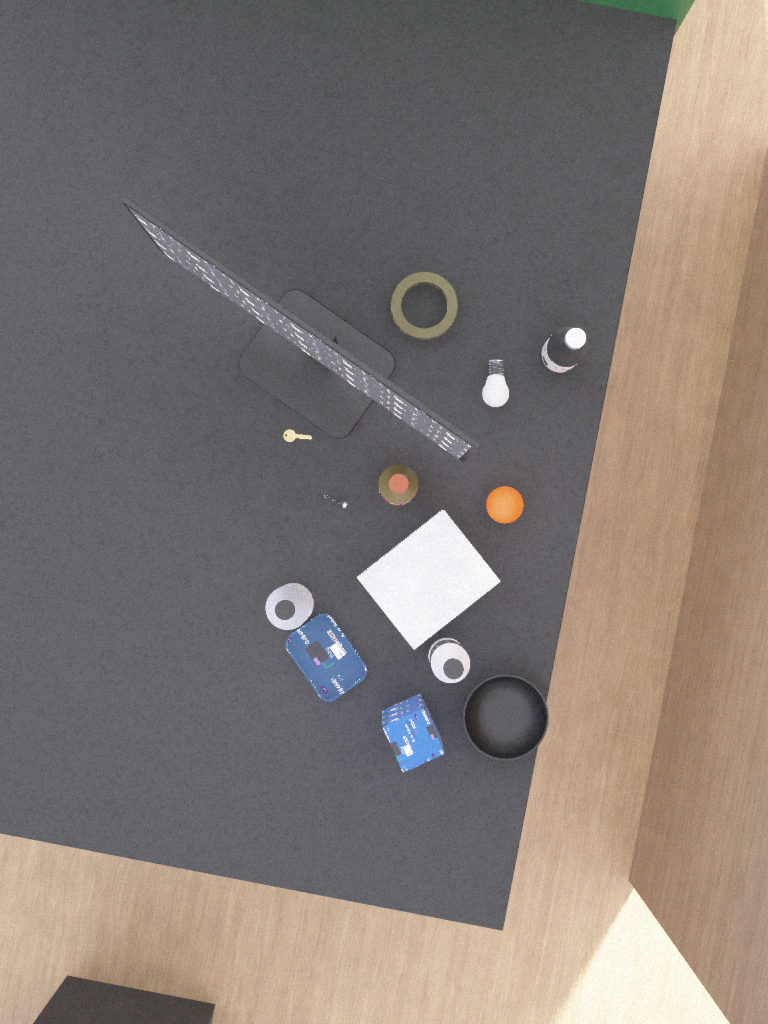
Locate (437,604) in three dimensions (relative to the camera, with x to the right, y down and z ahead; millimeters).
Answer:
(84, 146, 2291)

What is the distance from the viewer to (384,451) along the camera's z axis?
2384mm

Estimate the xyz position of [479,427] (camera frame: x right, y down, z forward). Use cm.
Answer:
(15.6, -13.8, 238.5)

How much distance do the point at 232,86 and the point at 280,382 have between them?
1.623 feet

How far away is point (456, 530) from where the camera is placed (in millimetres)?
2293

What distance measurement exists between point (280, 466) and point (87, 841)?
2.257 feet

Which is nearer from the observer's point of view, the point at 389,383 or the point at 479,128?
the point at 389,383

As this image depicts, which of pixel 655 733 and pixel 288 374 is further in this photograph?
pixel 655 733

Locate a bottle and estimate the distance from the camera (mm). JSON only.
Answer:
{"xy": [563, 350], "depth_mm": 2211}

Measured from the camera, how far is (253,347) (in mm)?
2376

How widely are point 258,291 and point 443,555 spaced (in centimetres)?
58.3

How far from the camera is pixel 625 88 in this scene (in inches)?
94.22

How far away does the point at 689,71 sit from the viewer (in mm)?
3042

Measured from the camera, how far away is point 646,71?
239.4 centimetres

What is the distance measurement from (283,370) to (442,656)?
0.542 meters

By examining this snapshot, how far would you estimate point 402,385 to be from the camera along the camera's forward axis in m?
2.386

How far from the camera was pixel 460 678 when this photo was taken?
87.78 inches

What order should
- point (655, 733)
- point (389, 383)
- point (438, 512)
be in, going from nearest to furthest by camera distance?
point (389, 383) → point (438, 512) → point (655, 733)
